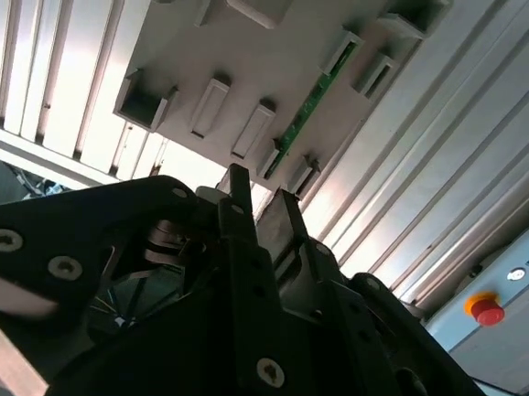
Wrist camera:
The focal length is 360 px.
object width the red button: 1.2 inches
